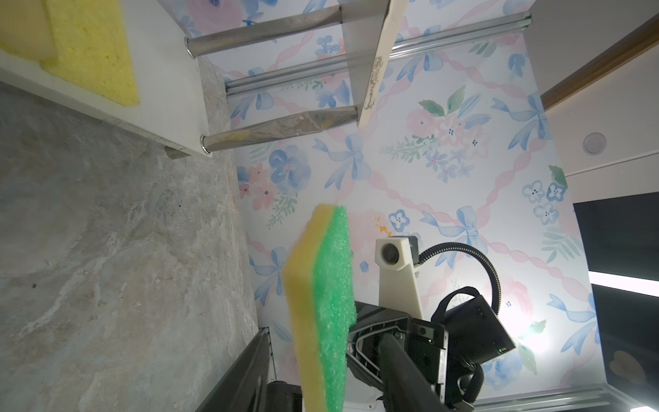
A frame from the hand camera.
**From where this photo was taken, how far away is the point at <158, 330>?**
From the viewpoint of this photo, the point at <158, 330> is 32.0 centimeters away.

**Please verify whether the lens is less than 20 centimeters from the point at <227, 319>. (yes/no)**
no

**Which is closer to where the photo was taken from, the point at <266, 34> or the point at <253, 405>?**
Between the point at <266, 34> and the point at <253, 405>, the one more in the foreground is the point at <253, 405>.

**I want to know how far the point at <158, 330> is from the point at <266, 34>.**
The distance from the point at <158, 330> to the point at <266, 34> is 45.6 centimeters.

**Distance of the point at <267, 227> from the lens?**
From where the picture was taken, the point at <267, 227> is about 74.8 centimeters away.

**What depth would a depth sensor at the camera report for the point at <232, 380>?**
Judging by eye, the point at <232, 380> is 6.7 centimeters from the camera.

